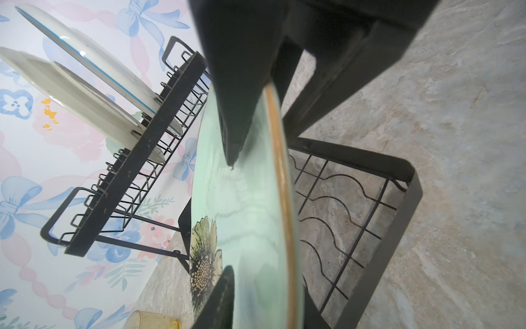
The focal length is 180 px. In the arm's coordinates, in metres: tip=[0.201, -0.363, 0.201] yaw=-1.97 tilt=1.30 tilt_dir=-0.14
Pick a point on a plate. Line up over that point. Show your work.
Plate: pixel (74, 41)
Where the gripper would land: (374, 310)
Gap right in the image ~ -0.093 m
Gap up in the image ~ 0.175 m
Image right, in the arm's axes = (cos(yaw), sin(yaw)) = (cos(-1.97), sin(-1.97)) = (-0.389, -0.921)
Image up, in the arm's axes = (-sin(yaw), cos(yaw)) = (0.921, -0.389)
Move = gap right * image right + gap up * image up = -0.093 * (-0.389, -0.921) + 0.175 * (0.921, -0.389) = (0.197, 0.018) m
New position = tip + move = (0.201, -0.363) + (0.197, 0.018) = (0.398, -0.345) m
Distance to move = sqrt(0.197**2 + 0.018**2) = 0.198 m
Already lined up (within 0.02 m)? 0.198 >= 0.02, so no
